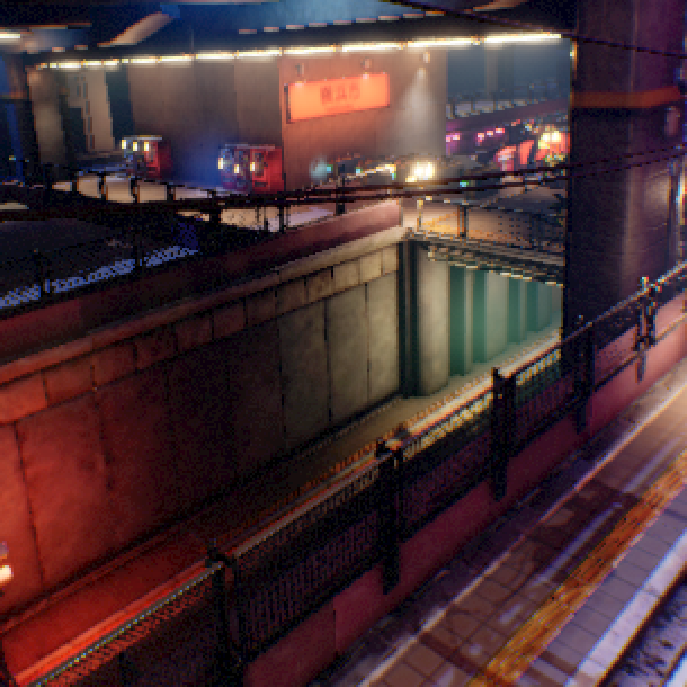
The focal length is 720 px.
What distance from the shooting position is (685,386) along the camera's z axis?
1410 centimetres

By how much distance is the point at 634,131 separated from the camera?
15.1m

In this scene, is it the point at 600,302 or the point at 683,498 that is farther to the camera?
the point at 600,302

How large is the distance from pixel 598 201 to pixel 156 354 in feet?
36.7

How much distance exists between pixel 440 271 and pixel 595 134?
10.5 metres

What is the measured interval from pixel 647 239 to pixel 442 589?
10570 millimetres

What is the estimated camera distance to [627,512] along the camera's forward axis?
10.7m

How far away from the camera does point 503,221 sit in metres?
25.1

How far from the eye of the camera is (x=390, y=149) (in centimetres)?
3595

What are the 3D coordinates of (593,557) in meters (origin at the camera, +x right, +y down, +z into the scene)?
(3.10, 2.60, 9.93)

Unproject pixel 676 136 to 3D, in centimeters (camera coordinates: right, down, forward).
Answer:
(751, -482, 1661)

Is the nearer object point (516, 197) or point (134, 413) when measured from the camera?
point (134, 413)

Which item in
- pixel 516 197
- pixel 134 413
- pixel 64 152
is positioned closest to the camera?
pixel 134 413

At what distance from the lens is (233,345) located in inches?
802

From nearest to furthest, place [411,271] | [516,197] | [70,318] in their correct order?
[70,318], [411,271], [516,197]

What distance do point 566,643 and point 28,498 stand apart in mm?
12737

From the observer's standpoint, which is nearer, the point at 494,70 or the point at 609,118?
the point at 609,118

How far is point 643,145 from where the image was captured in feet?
50.4

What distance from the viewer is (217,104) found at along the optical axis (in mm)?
32604

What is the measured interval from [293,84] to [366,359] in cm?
1290

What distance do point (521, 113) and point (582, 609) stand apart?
4879cm

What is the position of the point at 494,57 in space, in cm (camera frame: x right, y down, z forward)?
(1389, -2682, 6528)

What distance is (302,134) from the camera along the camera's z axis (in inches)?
1229
